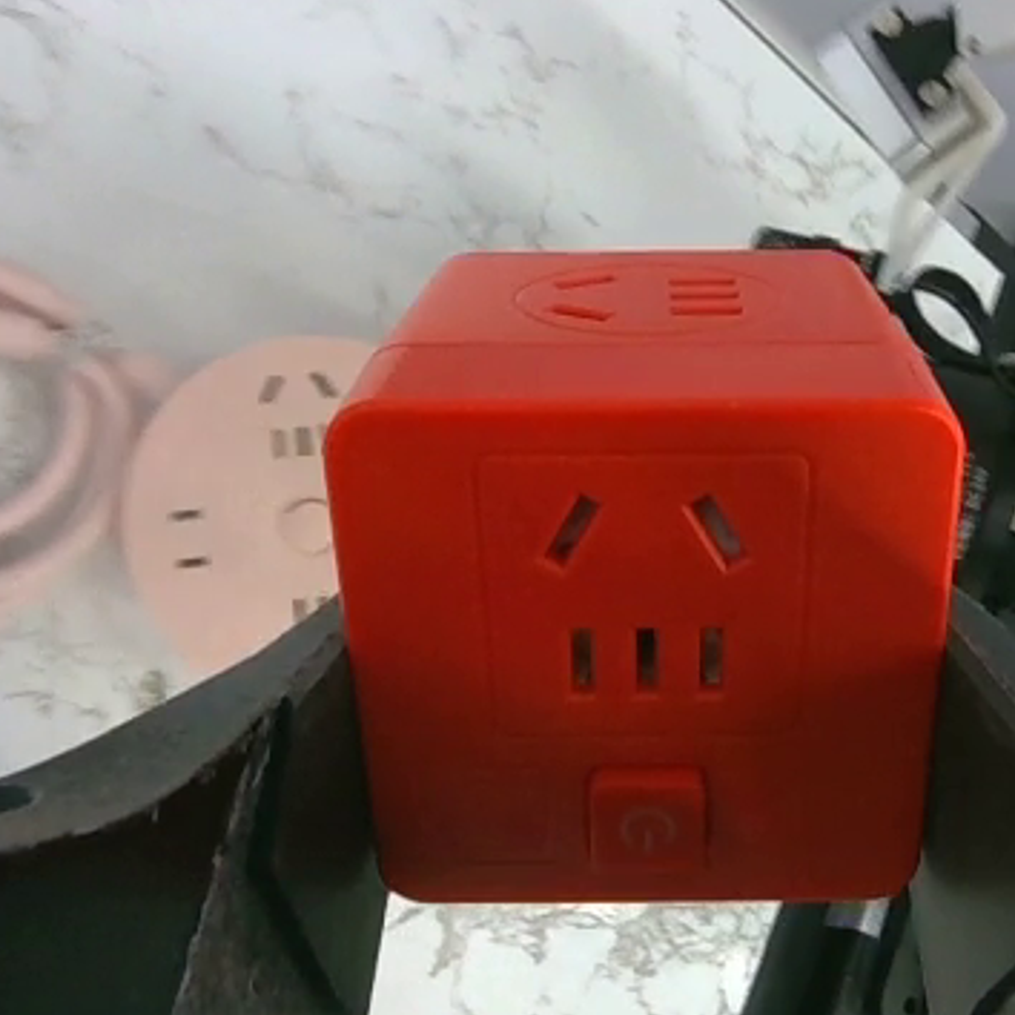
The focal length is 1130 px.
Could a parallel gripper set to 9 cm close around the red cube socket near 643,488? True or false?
true
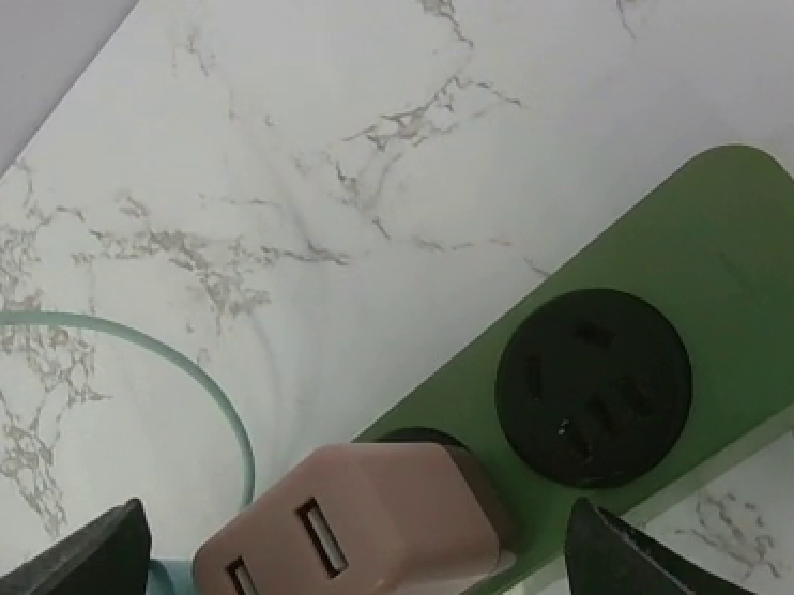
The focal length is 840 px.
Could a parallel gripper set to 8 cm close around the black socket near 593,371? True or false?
true
